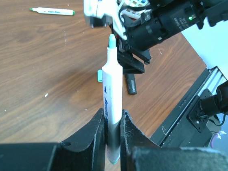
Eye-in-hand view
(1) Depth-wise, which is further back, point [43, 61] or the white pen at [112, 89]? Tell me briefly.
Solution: Point [43, 61], by depth.
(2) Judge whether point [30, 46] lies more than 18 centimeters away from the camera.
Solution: yes
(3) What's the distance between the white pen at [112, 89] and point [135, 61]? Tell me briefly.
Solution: I get 21.7 centimeters.
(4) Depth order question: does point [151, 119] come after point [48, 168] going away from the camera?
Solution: yes
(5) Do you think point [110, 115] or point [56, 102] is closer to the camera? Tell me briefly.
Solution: Closer: point [110, 115]
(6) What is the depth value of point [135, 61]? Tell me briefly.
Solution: Around 30.5 centimeters.
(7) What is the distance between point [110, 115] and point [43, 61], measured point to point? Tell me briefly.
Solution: My estimate is 30.4 centimeters.
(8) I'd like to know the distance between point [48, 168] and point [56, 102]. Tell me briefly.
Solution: It's about 32.2 centimeters.
